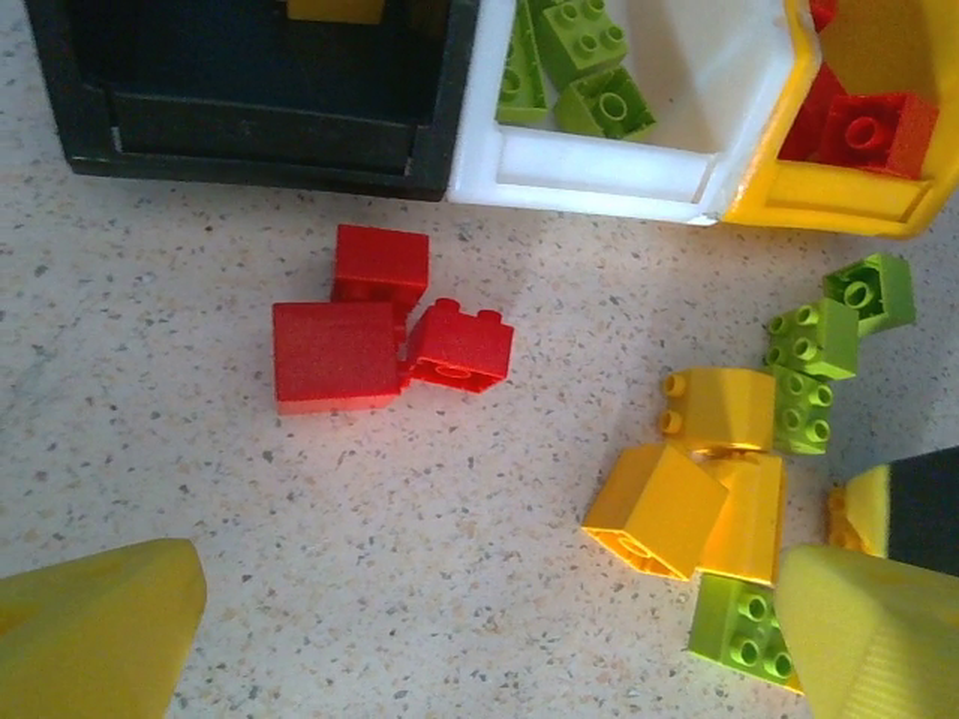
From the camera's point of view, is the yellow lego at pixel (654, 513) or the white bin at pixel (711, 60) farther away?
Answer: the white bin
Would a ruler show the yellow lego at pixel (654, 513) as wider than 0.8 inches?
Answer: yes
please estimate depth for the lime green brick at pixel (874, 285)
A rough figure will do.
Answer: 11 inches
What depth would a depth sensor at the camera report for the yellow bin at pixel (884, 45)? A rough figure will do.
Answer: 12 inches
